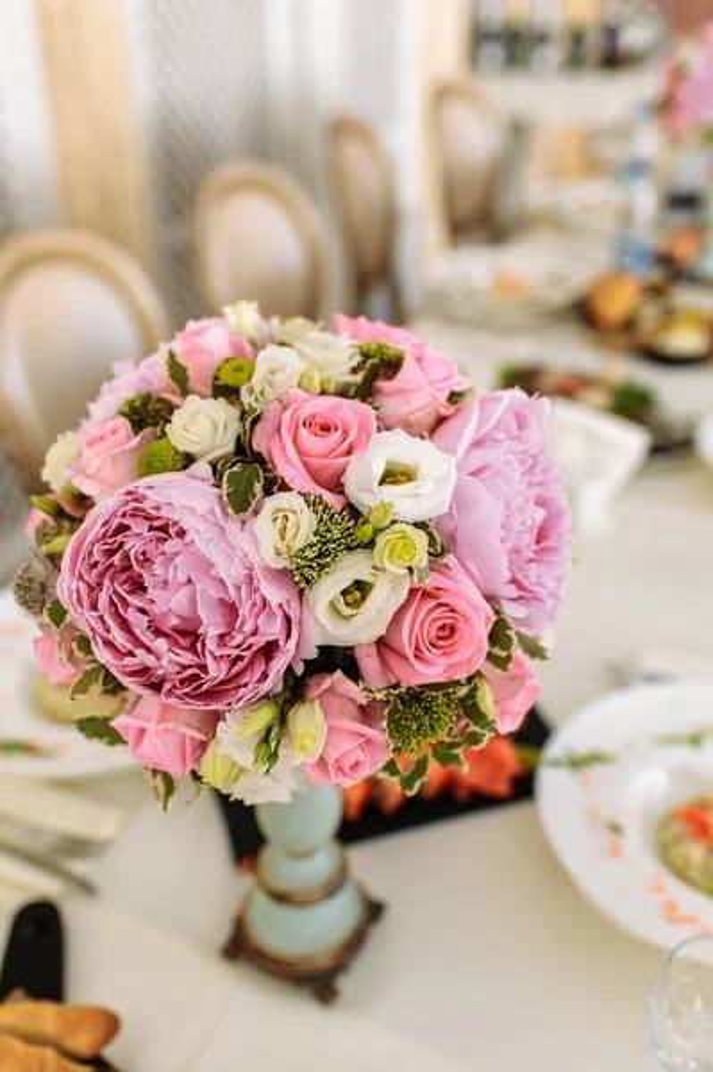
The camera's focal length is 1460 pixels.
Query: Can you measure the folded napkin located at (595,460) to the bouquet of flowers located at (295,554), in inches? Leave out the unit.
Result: 23.7
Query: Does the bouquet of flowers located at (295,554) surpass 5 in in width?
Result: yep
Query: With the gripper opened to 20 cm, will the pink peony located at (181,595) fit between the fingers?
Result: yep
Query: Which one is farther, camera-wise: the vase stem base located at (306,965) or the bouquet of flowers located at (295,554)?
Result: vase stem base
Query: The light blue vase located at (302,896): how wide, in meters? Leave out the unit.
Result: 0.076
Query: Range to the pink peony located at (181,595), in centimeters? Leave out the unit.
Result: 66.8
